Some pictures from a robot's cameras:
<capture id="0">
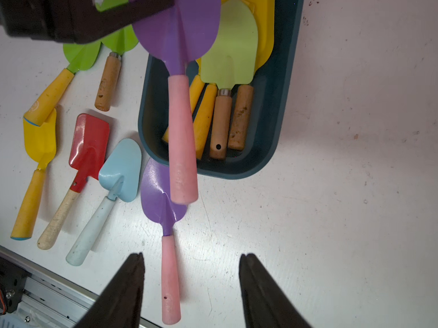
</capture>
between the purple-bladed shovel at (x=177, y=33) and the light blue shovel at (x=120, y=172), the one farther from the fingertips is the light blue shovel.
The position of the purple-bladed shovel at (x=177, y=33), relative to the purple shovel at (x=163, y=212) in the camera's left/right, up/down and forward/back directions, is 3.3 centimetres right, 17.5 centimetres up and 13.2 centimetres back.
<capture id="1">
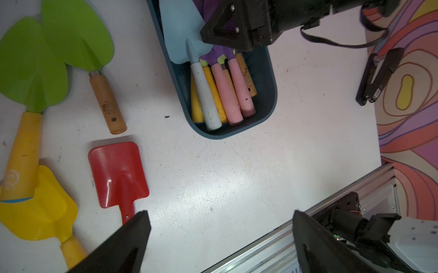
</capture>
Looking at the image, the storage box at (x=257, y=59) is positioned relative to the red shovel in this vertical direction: up.
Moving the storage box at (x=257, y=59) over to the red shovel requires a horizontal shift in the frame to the left.
